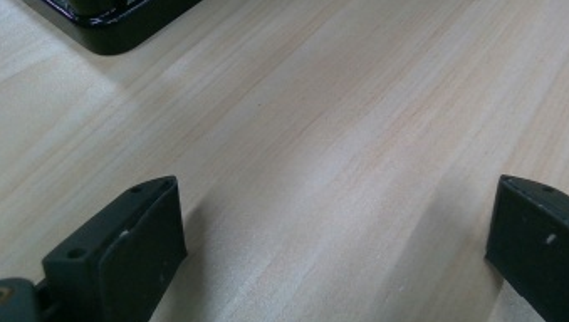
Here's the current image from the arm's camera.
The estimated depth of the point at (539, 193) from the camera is 0.074 metres.
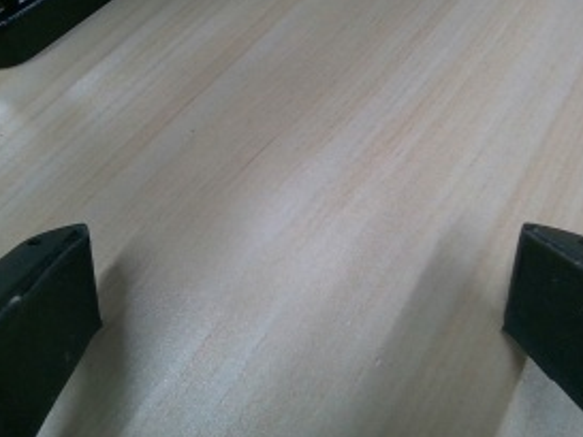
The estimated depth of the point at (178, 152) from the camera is 0.118 metres.
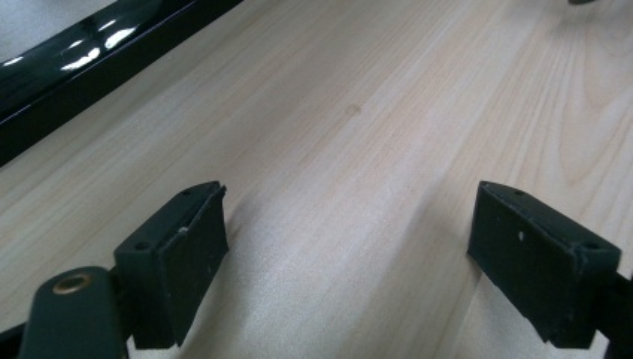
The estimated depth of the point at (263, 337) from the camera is 0.090 metres.
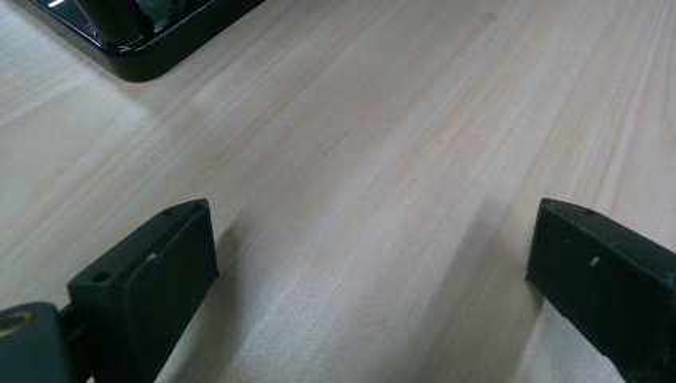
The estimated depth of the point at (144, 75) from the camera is 0.129 metres.
